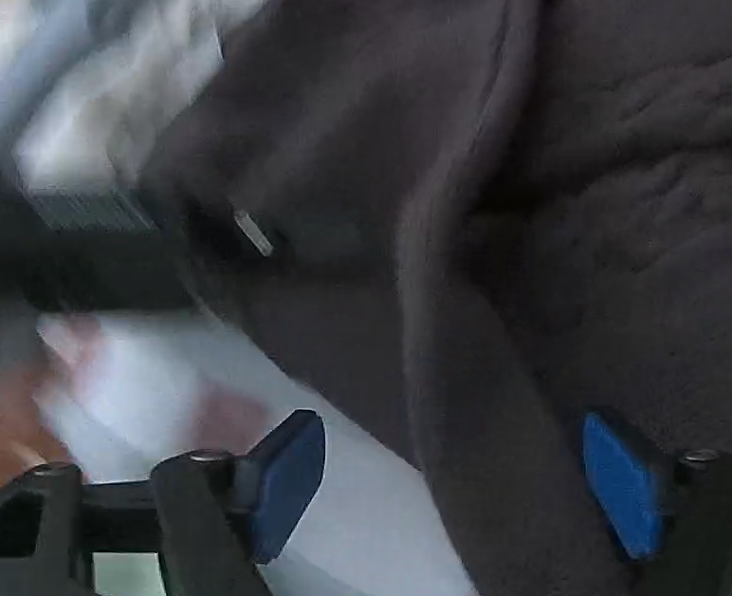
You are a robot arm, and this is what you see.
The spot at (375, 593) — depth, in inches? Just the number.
8.8
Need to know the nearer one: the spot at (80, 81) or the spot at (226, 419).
spot at (226, 419)
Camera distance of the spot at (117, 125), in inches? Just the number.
24.0
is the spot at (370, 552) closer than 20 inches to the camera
yes
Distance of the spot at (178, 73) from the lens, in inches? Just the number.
24.9
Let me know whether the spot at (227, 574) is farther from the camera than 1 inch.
yes
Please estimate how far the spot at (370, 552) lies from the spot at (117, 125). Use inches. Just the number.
19.9
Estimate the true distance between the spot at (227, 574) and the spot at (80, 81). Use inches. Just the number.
23.8
